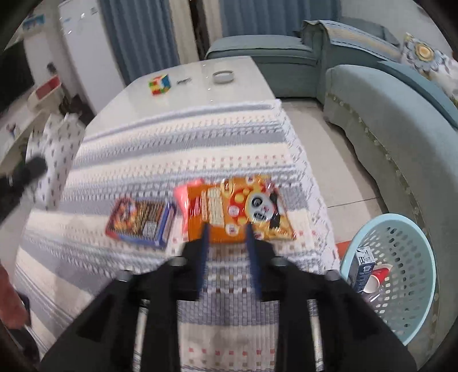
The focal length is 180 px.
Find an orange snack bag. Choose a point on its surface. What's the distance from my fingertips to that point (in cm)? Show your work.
Where the fingertips would meet: pixel (230, 234), depth ≈ 12.9 cm
Orange snack bag: pixel (228, 204), depth ≈ 18.3 cm
Forward = object depth − fingertip depth = 18.3 − 12.9 = 5.4 cm
Right of the fingertips ≈ -0.2 cm
Down from the fingertips ≈ -1.7 cm
Distance = √(forward² + right² + down²) = √(5.4² + (-0.2)² + (-1.7)²) = 5.7 cm
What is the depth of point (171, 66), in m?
1.66
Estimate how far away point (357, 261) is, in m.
0.26
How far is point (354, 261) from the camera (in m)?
0.27
